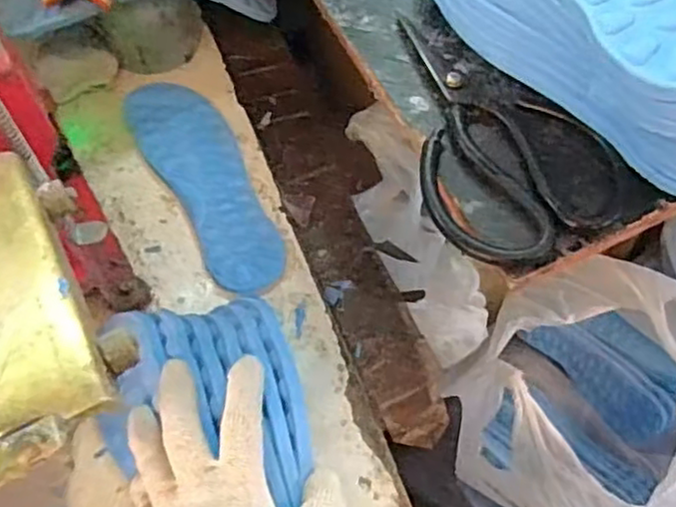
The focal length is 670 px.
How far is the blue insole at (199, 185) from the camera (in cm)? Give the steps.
Opposite edges: (152, 84), (269, 290)
Actual span ≈ 20.8 cm
Apparent span = sqrt((269 - 152)^2 + (290 - 84)^2) = 237 px
Distance from the camera = focal length * actual span / apparent span = 670 * 20.8 / 237 = 58.8 cm
